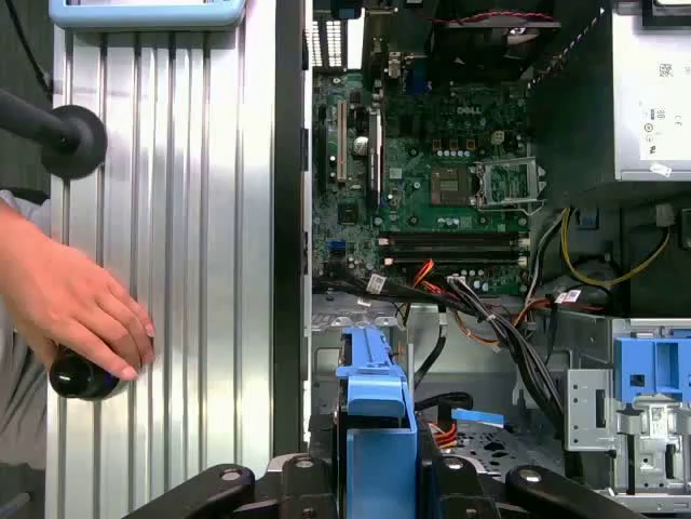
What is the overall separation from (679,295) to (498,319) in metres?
0.162

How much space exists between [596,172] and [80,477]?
1.993ft

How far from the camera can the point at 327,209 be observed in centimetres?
46.4

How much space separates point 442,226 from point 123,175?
362 millimetres

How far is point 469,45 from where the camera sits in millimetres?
370

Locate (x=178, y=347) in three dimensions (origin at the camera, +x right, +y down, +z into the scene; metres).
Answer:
(-0.184, 0.094, 0.479)

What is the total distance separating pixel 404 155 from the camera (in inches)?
18.35

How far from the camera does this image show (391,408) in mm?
129

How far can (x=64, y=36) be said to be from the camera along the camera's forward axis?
0.490m

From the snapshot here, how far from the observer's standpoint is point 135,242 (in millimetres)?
482

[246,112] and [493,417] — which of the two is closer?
[493,417]

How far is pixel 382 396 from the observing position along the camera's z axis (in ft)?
0.424

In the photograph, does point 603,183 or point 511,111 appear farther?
point 511,111

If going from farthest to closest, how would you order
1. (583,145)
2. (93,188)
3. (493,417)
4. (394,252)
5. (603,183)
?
1. (93,188)
2. (394,252)
3. (583,145)
4. (603,183)
5. (493,417)

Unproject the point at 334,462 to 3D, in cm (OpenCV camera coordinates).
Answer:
(-0.3, 5.8, 12.5)

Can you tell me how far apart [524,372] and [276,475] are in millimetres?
304

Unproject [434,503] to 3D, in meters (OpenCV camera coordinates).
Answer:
(0.022, 0.058, 0.103)

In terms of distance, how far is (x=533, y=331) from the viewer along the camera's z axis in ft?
1.419

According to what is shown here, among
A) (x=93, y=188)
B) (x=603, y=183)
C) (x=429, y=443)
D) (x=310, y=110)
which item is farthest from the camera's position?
(x=93, y=188)

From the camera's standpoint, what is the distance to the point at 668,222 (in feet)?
1.282

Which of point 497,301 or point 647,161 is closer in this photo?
point 647,161

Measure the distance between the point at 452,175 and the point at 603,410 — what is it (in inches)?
10.36

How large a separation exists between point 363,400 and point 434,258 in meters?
0.340
